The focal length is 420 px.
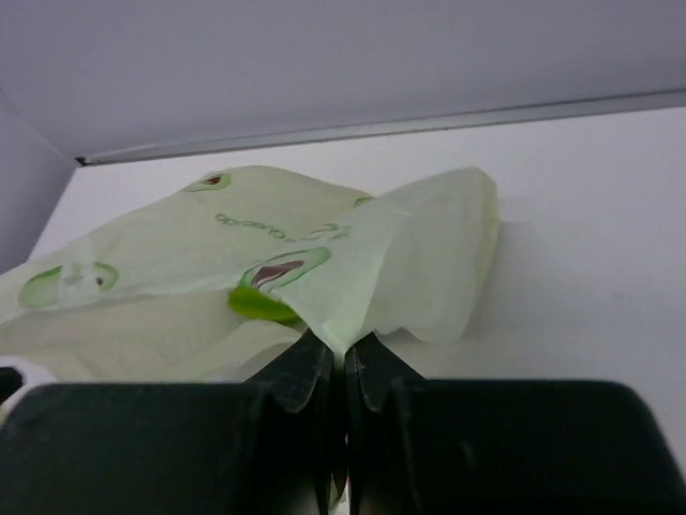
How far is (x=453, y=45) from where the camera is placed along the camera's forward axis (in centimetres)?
49.2

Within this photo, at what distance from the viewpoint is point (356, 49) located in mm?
518

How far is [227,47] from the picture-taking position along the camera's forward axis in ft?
1.79

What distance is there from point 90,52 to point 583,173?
66.1cm

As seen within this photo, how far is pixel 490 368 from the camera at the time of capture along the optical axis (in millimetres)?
392

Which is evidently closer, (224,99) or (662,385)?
(662,385)

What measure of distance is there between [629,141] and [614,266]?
157 millimetres

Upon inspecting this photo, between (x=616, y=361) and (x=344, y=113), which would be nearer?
(x=616, y=361)

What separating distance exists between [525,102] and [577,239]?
0.22 metres

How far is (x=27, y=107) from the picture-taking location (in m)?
0.72

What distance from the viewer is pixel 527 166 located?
0.48 metres

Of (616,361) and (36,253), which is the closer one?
(616,361)

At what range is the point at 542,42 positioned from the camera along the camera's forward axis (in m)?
0.47

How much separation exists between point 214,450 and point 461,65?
56.2cm

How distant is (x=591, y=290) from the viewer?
396 mm

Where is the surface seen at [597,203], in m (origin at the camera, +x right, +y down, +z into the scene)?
(0.269, -0.054, 0.435)

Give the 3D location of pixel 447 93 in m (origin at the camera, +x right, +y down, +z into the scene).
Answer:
(0.144, -0.214, 0.557)

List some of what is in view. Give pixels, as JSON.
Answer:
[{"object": "plastic bag", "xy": [322, 268]}]
